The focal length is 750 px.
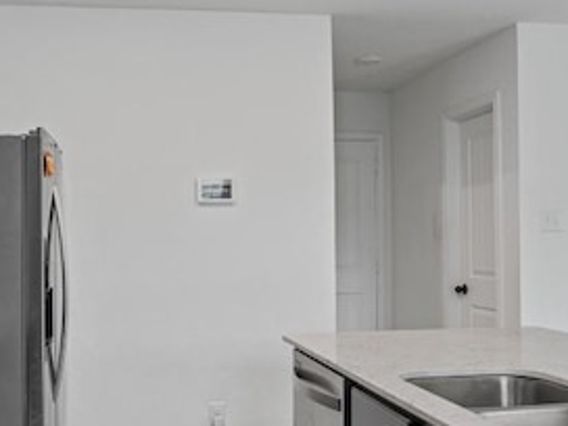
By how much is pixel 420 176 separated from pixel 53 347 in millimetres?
3438

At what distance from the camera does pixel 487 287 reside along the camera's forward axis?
15.4 ft

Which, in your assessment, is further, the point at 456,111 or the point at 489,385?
the point at 456,111

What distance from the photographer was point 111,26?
150 inches

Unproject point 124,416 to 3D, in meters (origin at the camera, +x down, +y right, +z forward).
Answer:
(1.04, -0.82, 3.71)

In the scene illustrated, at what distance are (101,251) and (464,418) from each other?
259 cm

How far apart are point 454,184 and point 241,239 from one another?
186 cm

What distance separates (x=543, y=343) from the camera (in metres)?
2.58

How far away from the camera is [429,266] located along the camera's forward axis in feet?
17.8

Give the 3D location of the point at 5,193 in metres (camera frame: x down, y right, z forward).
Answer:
(-0.07, -1.03, 2.67)

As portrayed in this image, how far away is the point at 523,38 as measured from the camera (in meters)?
4.36

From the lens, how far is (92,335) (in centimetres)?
370

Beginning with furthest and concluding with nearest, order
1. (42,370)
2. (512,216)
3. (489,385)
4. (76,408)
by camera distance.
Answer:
1. (512,216)
2. (76,408)
3. (42,370)
4. (489,385)

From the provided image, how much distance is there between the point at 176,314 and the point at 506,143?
2.13m

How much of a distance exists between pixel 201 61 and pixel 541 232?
212 centimetres

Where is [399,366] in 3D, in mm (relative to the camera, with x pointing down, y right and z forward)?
(429, 319, 2094)

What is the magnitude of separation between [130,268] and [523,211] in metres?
2.20

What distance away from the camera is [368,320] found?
6.13 m

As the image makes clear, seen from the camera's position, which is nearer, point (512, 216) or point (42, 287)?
point (42, 287)

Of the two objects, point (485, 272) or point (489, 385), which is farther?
point (485, 272)

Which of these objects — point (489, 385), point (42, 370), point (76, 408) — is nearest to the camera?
point (489, 385)

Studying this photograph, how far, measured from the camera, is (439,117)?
17.4 ft

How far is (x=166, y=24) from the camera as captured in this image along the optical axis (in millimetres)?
3870
